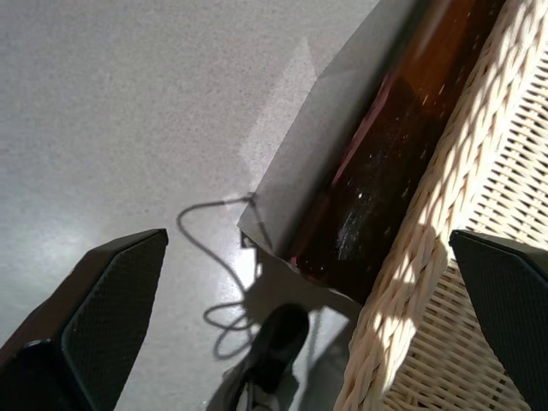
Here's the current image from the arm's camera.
The spot at pixel [131, 99] and the spot at pixel [320, 248]: which is further from the camera?
spot at pixel [131, 99]
Is the grey floor at [129, 103] farther from the camera than the spot at pixel [542, 299], or is it the other way around?
grey floor at [129, 103]
Please compute the straight-line distance between the grey floor at [129, 103] and the spot at pixel [178, 282]. Report lengths in centimeters. A rough figure will do. Digits only.
30
